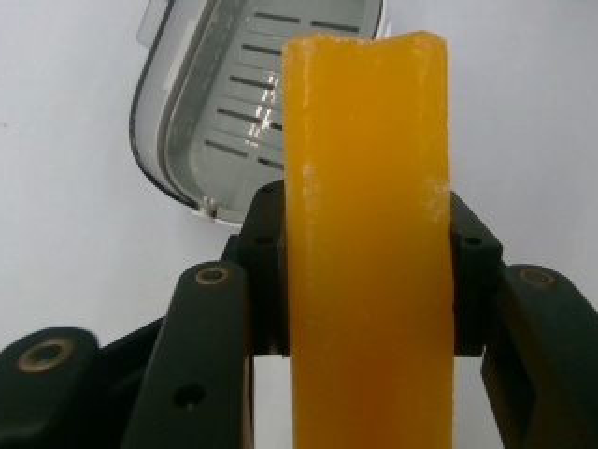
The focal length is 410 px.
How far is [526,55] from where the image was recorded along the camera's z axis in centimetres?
19.9

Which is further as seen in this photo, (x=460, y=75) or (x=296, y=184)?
(x=460, y=75)

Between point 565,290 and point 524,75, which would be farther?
point 524,75

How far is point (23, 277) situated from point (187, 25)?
0.167m

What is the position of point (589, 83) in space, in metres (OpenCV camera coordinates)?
(0.147, -0.072, 0.194)

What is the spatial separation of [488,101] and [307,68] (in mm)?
157

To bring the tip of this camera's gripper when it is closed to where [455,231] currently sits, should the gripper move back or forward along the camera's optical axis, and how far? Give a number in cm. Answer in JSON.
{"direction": "back", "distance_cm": 2.4}

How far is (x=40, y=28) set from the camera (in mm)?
243

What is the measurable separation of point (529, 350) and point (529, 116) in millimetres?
176

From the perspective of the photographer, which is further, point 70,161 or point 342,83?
point 70,161

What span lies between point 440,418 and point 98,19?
0.865 ft

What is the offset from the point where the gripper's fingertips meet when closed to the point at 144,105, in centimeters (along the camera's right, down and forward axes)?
(-7.4, -4.3, 6.0)

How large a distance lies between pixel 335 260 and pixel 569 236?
6.73 inches

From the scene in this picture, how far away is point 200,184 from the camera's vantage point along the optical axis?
0.609 feet

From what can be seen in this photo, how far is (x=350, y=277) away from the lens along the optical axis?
7.9cm

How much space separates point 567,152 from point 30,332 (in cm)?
30.2

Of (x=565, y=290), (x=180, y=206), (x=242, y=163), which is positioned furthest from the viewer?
(x=180, y=206)

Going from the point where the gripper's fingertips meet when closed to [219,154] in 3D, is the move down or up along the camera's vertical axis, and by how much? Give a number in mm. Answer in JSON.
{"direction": "up", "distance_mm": 28}

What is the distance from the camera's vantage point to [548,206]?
7.68 inches

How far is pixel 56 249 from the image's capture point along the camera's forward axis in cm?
23.4

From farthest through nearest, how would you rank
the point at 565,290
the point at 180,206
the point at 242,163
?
the point at 180,206 > the point at 242,163 > the point at 565,290

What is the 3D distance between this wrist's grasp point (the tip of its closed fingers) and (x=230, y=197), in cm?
8.4

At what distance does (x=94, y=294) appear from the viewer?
23.0 cm

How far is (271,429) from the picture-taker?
0.695 ft

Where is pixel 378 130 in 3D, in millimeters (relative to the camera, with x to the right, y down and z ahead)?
(16, -19, 80)

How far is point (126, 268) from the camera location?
228 mm

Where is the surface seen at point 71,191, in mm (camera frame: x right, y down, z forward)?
(-126, -18, 235)
